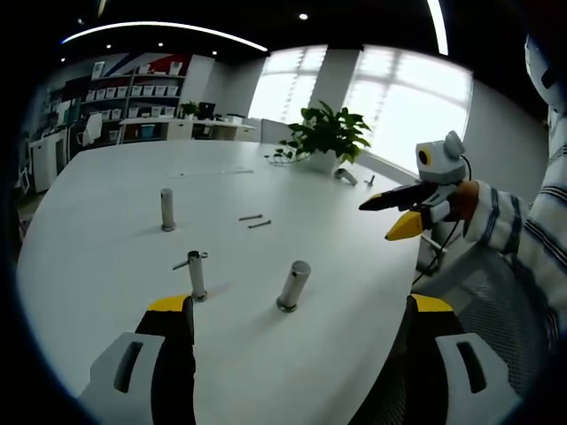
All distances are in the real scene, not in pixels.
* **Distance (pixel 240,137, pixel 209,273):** 320.5 cm
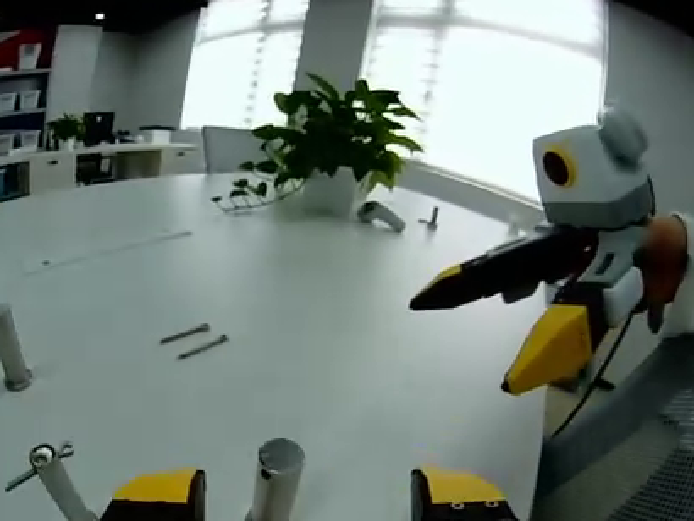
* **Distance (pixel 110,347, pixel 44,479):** 18.3 cm
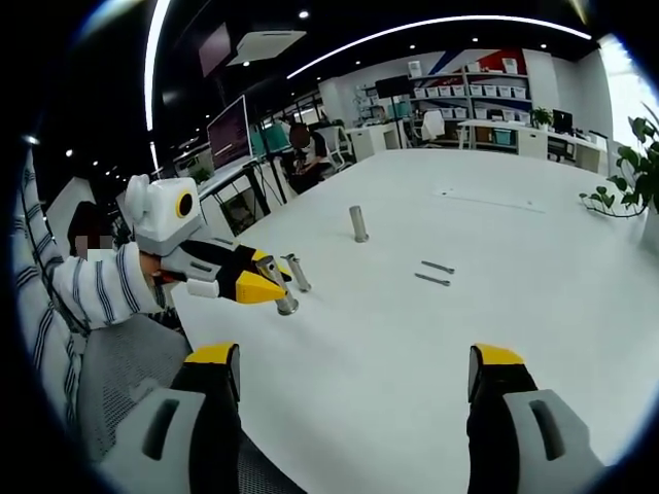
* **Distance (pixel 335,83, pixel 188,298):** 648.1 cm
